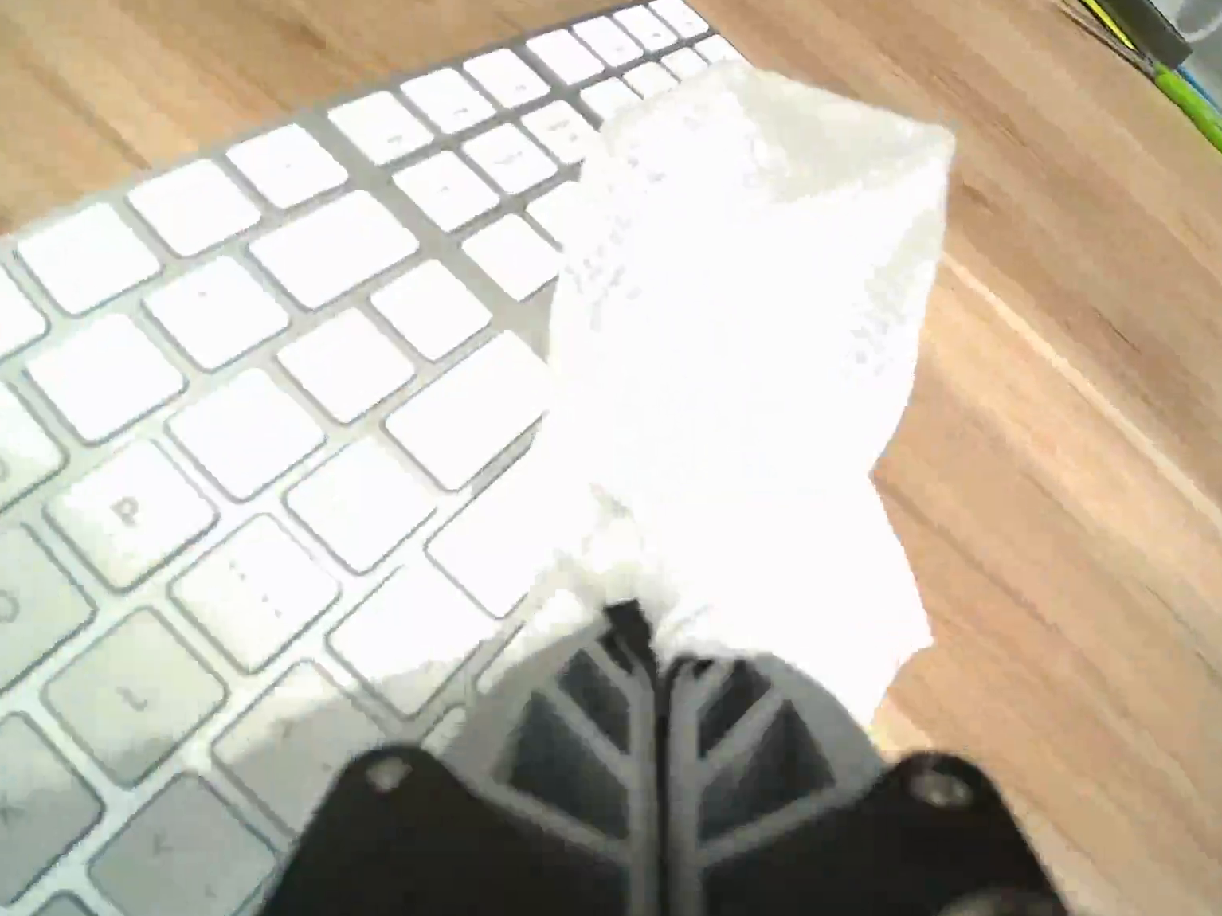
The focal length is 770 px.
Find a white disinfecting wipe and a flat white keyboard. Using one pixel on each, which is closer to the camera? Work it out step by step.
White disinfecting wipe: pixel (742, 337), depth ≈ 12.9 cm
Flat white keyboard: pixel (146, 466), depth ≈ 9.7 cm
Compare the depths: 9.7 < 12.9
Closer: flat white keyboard
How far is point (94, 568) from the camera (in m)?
0.089
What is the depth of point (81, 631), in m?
0.085
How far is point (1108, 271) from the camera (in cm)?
30.0
